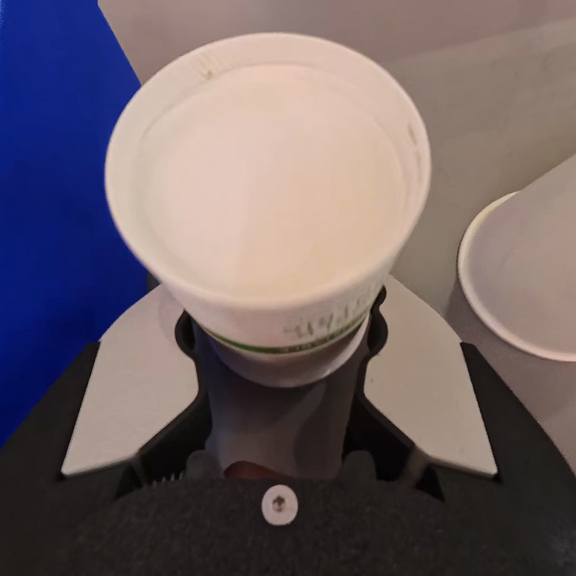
Order pixel 556,435 and the blue bin at 4,209 by distance to the camera: which is closest?
the blue bin at 4,209
Estimate depth: pixel 525,140.
about 173 mm
Distance of pixel 522,290 from the lens?
about 124 mm
If I'm looking through this camera, how far away is pixel 116,290?
about 139 mm
Report the depth value at pixel 537,418.
about 139 mm
Give me the range from the camera to pixel 96,368.
about 78 mm
What's the depth of pixel 504,27 in this frame?
about 193 mm
Measure how far the blue bin at 4,209 and pixel 522,290 are from each other.
about 182 mm
